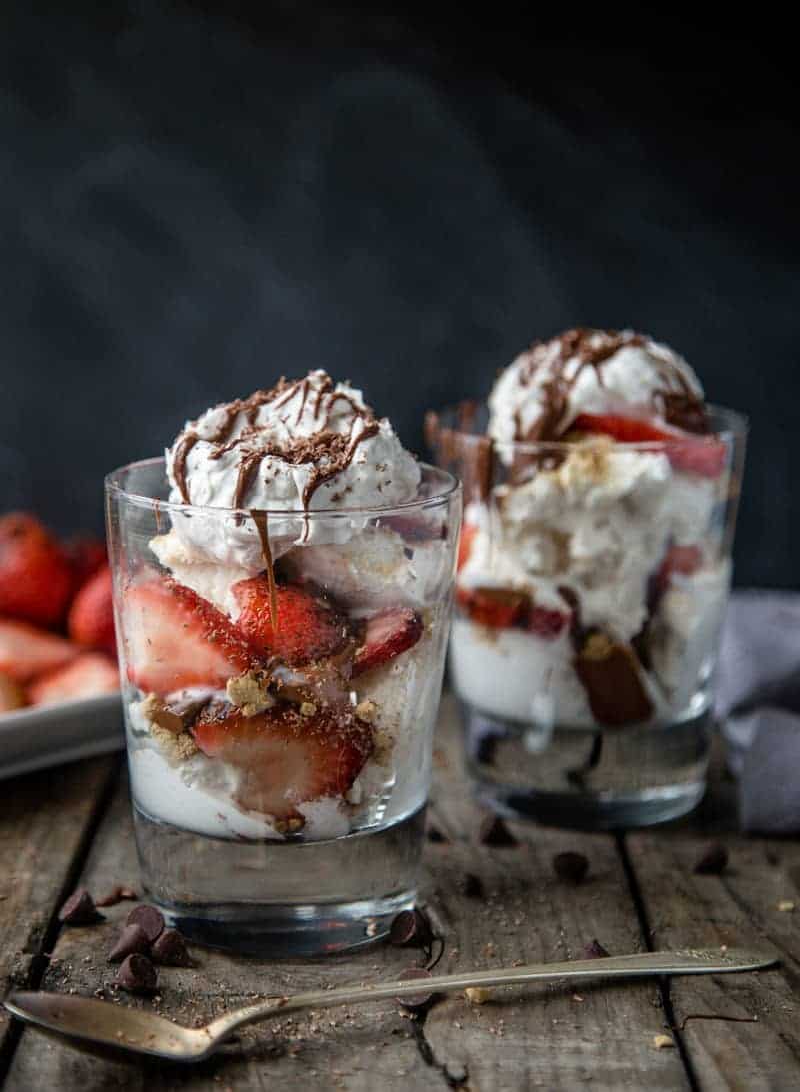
Determine whether the spoon handle or the glass tumbler at x=281, y=707 is larger by longest dimension.

the spoon handle

What's the physical length of the glass rim at x=277, y=512, in metres?

0.080 m

Let's figure out how wide the glass tumbler at x=281, y=707 is. Answer in metres.

0.072 m

Between the whole strawberry at x=94, y=613 and the glass tumbler at x=281, y=707, which is further from where the shot was taken?

the whole strawberry

Guess how far the glass rim at x=277, y=512 is from the lens. Answer in metres.

0.455 m

